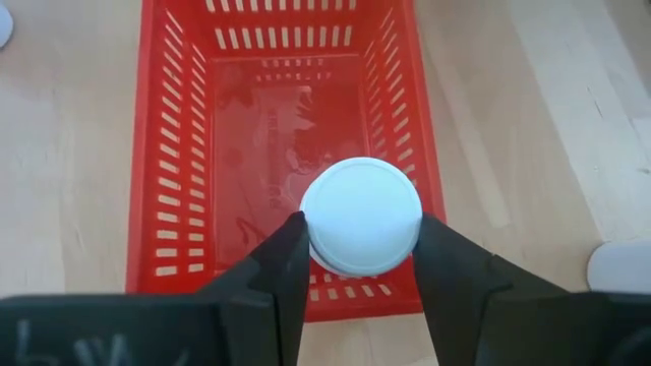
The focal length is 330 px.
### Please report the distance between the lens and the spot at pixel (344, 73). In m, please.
Approx. 0.194 m

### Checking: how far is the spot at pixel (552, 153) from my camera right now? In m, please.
Approx. 0.192 m

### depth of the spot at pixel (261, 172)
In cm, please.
Approx. 17.9 cm

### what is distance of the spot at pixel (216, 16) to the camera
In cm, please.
Approx. 16.5 cm

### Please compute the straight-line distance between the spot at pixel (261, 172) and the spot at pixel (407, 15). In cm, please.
Approx. 10.3 cm

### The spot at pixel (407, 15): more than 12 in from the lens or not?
No

